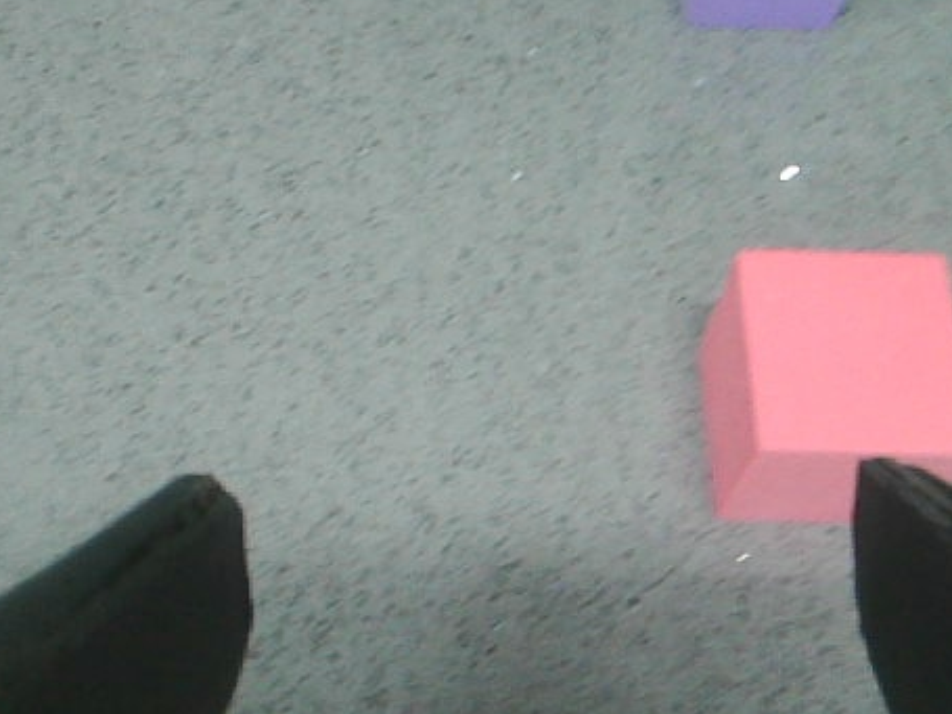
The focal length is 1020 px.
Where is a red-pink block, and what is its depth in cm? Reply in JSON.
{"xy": [833, 352], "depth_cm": 28.0}
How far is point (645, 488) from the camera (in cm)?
32.1
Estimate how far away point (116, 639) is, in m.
0.09
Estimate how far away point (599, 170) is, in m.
0.38
